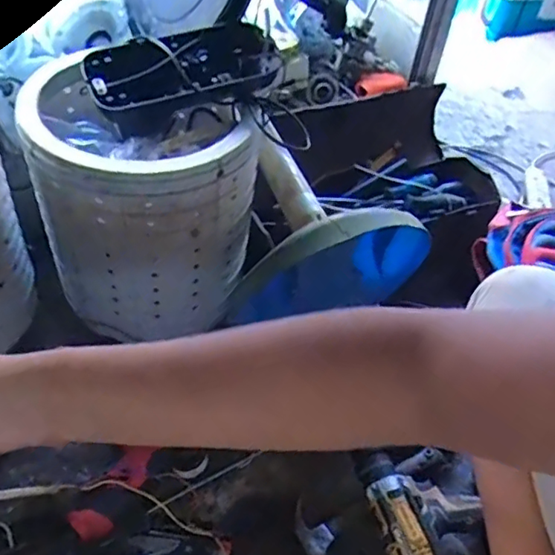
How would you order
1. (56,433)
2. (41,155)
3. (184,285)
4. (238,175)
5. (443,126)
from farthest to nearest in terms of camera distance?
(443,126)
(184,285)
(238,175)
(41,155)
(56,433)

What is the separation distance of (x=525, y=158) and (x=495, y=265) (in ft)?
1.656

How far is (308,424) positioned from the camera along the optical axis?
329 mm

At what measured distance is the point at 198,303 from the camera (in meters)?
0.784

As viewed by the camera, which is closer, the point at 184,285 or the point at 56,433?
the point at 56,433

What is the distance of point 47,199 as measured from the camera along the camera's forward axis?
25.74 inches

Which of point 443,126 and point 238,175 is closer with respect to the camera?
point 238,175

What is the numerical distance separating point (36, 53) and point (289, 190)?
0.456m

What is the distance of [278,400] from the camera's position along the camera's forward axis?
32.2 cm

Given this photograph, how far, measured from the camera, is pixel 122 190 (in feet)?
2.000

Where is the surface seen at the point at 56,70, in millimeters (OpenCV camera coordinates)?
(-257, -242, 660)

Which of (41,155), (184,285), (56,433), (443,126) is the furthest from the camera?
(443,126)

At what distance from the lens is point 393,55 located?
1071mm

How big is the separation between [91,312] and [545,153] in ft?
3.556

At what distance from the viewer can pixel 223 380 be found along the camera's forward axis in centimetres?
31.5

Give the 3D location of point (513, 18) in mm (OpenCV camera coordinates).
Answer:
(732, -801, 1754)

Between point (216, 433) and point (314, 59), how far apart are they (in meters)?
0.937

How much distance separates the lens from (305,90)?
1053 mm

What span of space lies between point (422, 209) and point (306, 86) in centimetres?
31.8

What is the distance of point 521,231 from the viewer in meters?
0.825

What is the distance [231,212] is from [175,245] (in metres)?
0.085

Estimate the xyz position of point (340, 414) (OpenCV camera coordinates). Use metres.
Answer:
(0.036, 0.078, 0.325)
